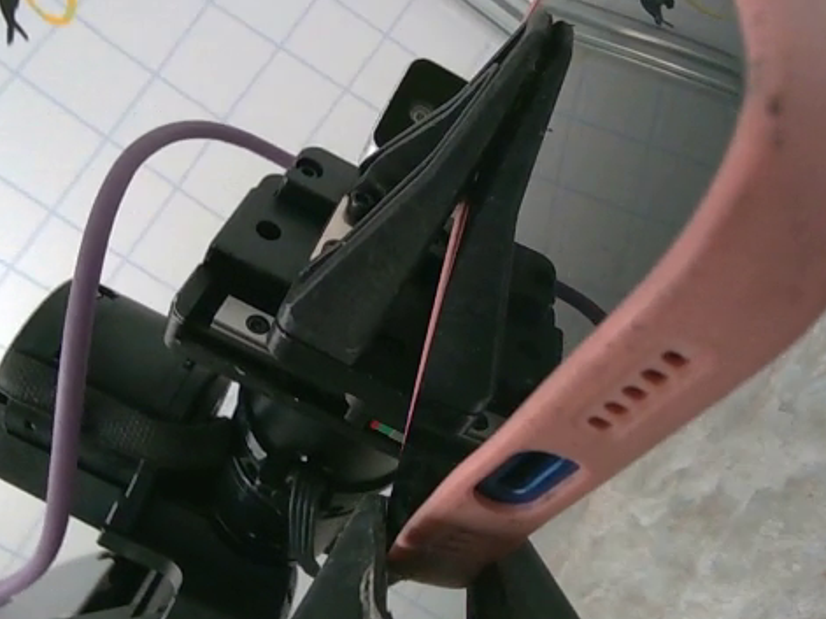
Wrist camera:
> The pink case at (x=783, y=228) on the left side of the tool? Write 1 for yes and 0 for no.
0
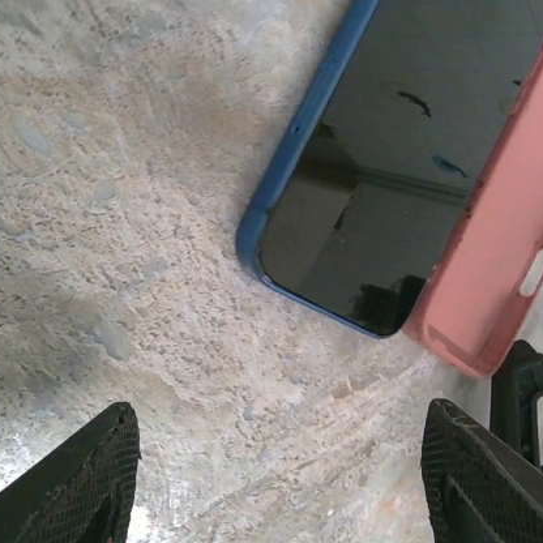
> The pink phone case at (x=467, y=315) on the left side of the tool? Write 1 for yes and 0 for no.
0
